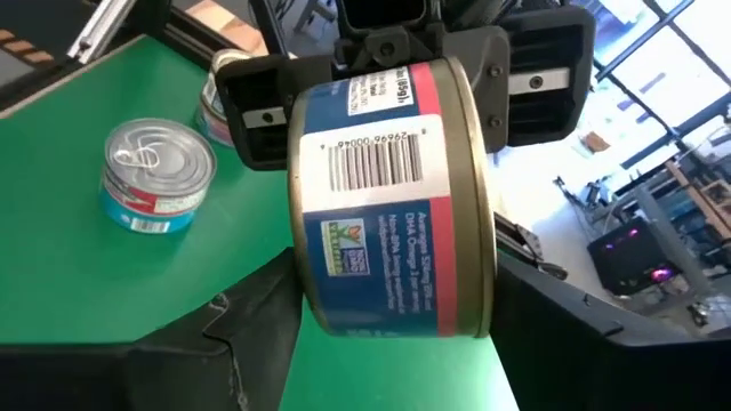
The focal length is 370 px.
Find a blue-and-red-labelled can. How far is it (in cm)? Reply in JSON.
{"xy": [394, 224], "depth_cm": 8.3}
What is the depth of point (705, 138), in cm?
333.7
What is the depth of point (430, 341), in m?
0.442
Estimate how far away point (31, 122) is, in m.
0.331
